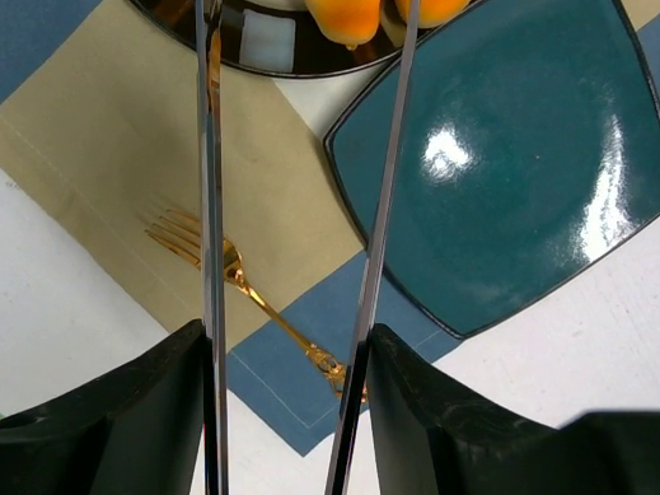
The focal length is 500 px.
**Once the photo is flipped left to right, which side of the frame holds the teal plate at pixel x=537, y=166, left or right?**
left

**If I crop the image to keep only what lies right of the gripper, will the gold fork at pixel x=176, y=229 still be in the crop?**
no

**Which vertical edge of the frame is the closest one to the gold fork at pixel x=176, y=229, left or right?**
left

